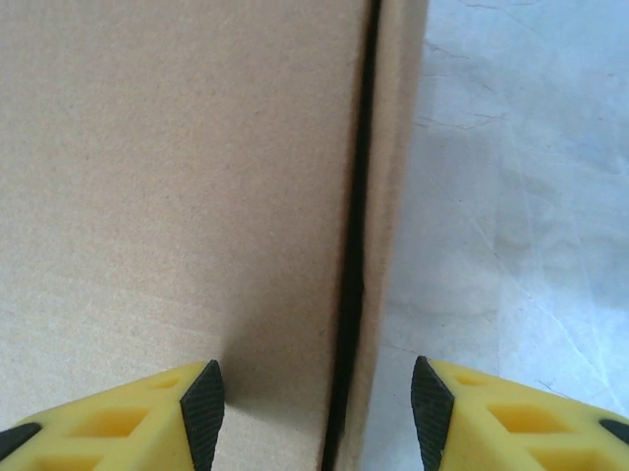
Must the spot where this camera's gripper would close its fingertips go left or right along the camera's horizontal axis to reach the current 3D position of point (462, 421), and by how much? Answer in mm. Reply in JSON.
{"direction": "right", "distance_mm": 24}

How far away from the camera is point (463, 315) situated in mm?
125

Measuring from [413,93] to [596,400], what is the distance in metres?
0.108

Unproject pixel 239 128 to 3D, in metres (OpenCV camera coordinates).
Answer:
(-0.021, -0.033, 0.115)

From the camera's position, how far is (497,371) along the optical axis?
0.408 feet

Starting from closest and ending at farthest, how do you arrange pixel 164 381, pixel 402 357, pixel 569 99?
pixel 164 381 < pixel 569 99 < pixel 402 357

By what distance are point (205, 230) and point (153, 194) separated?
0.070 feet

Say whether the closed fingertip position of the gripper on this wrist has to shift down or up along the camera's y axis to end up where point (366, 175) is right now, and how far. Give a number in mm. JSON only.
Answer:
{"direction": "up", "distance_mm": 53}

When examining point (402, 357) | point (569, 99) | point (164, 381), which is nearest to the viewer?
point (164, 381)

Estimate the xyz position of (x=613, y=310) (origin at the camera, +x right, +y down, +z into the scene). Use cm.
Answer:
(8.8, 2.1, 11.1)

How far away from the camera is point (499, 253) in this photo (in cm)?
11.8

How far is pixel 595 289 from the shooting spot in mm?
112

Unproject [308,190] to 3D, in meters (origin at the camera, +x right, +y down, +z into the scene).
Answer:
(-0.001, -0.013, 0.111)

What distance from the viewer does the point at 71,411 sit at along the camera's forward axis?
0.219 ft

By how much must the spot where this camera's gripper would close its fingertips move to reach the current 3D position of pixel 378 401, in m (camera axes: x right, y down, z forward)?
(0.023, 0.025, 0.047)

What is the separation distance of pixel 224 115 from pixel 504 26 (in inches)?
3.31

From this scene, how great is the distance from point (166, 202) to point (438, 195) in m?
0.085

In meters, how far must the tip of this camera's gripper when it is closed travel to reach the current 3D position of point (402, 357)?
0.052

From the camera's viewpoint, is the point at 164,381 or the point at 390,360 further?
the point at 390,360

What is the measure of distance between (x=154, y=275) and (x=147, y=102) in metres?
0.055

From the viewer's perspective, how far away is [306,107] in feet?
0.364

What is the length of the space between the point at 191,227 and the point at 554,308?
113mm

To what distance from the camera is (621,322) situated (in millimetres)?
111

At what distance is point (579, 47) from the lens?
0.338 feet

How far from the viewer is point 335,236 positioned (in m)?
0.109

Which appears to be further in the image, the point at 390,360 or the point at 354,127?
the point at 390,360

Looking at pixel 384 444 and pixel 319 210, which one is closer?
pixel 319 210
